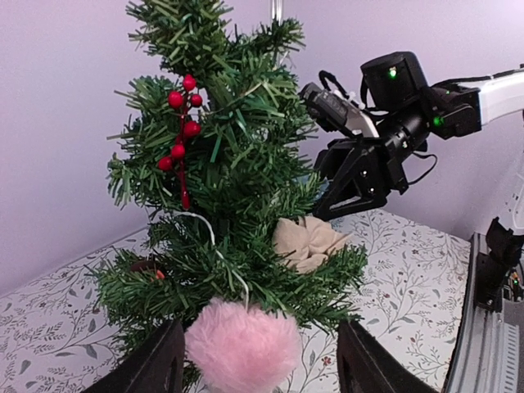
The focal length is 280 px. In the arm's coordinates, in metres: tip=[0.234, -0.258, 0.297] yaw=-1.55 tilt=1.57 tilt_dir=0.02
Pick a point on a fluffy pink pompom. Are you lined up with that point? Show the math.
Fluffy pink pompom: pixel (241, 344)
Where the gripper would land if it went straight down: (257, 387)
Offset right in the picture ≈ -0.008 m
Offset up in the picture ≈ 0.015 m
Picture right, in the arm's axes = (cos(yaw), sin(yaw)) = (cos(-1.55), sin(-1.55)) = (0.021, -1.000)
Picture up, in the arm's axes = (-sin(yaw), cos(yaw)) = (1.000, 0.021)
Move = offset right × picture right + offset up × picture up = -0.008 × (0.021, -1.000) + 0.015 × (1.000, 0.021) = (0.015, 0.008) m
Target = tip + move = (0.234, -0.258) + (0.015, 0.008) = (0.249, -0.250) m
Distance to move = √(0.015² + 0.008²) = 0.017 m
Lined up (within 0.02 m)? 0.017 < 0.02, so yes
